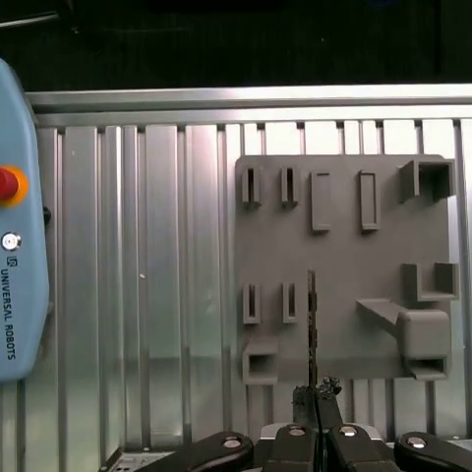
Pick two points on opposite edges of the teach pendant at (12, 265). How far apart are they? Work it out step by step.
True size ~ 27.9 cm
Endpoints: (12, 70), (12, 380)
Size in pixels = 380 - 70 = 310 px
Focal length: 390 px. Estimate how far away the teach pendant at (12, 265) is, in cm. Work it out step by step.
Distance from the camera = focal length * true size / size in pixels = 390 * 27.9 / 310 = 35.1 cm
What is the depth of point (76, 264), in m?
0.376
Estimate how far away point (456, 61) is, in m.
1.211
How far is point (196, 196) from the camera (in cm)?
38.1
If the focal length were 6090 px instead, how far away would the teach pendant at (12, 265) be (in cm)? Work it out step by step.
Distance from the camera = focal length * true size / size in pixels = 6090 * 27.9 / 310 = 548.1 cm
